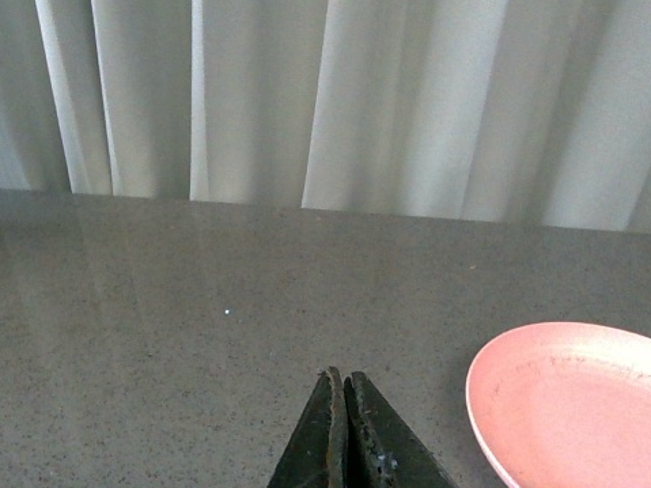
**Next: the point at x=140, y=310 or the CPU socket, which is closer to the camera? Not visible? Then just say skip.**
skip

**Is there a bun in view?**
no

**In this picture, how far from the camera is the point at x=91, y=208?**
73.6 cm

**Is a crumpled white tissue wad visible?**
no

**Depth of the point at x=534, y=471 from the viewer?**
37.0 cm

